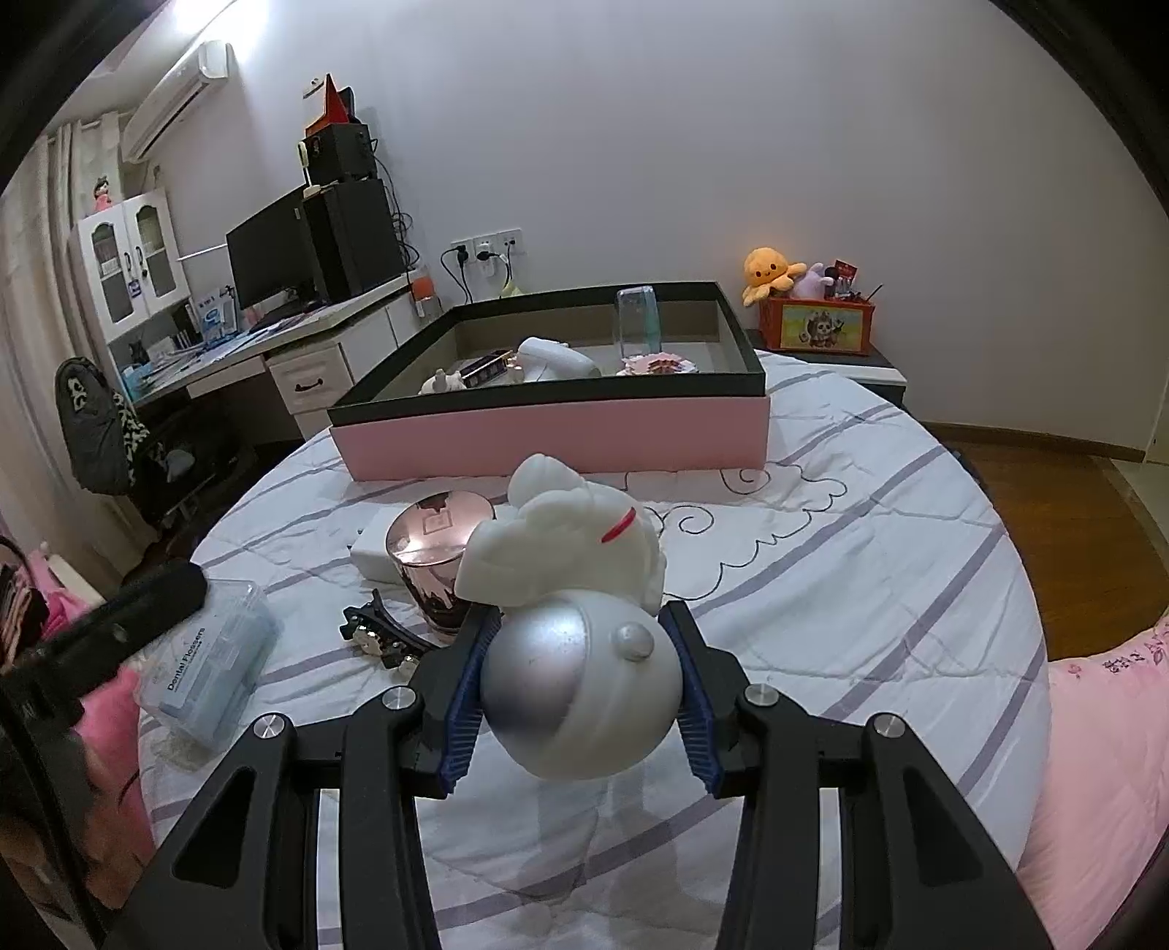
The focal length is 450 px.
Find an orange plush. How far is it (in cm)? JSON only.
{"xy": [774, 269], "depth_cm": 100.6}
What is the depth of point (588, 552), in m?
0.101
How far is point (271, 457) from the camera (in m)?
1.995
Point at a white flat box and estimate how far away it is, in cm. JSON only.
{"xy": [373, 541], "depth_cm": 20.7}
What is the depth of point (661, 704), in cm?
8.3
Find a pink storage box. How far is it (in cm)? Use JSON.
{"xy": [557, 437], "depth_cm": 24.8}
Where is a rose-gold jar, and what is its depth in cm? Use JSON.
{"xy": [429, 555], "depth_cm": 15.4}
